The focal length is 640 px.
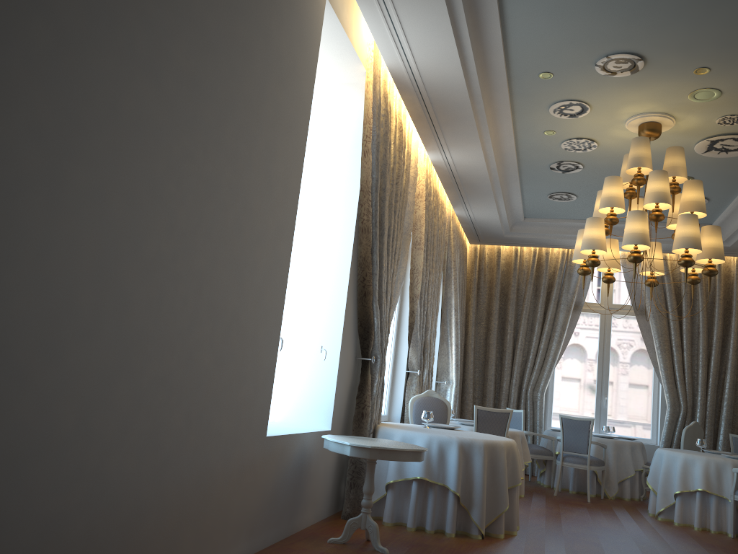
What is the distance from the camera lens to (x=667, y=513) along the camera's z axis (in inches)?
305

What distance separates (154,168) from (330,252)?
3073 mm

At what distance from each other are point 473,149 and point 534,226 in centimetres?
394

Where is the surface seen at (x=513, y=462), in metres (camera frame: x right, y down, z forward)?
(1.35, 1.72, 5.96)

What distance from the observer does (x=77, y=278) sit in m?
2.53

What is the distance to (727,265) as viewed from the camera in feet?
36.3

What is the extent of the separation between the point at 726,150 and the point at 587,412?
37.6ft

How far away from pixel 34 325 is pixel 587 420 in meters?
7.92

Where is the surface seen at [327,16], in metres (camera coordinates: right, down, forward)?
(-0.33, -2.10, 5.16)

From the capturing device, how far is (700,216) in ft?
21.3

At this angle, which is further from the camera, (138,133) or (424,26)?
(424,26)

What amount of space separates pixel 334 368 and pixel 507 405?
6.44 metres

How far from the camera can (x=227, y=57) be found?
3529mm

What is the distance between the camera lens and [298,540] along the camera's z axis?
15.6ft

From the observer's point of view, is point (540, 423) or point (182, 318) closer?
point (182, 318)

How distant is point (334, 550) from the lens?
15.0 feet

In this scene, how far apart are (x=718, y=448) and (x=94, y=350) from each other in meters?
10.5

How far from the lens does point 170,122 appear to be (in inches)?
120

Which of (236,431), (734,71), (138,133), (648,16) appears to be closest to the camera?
(138,133)

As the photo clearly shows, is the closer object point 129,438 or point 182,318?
point 129,438

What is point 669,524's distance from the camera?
747cm

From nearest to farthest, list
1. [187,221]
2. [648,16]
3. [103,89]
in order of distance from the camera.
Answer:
[103,89], [187,221], [648,16]

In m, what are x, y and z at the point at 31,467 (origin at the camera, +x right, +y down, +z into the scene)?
(-1.25, 0.70, 2.36)
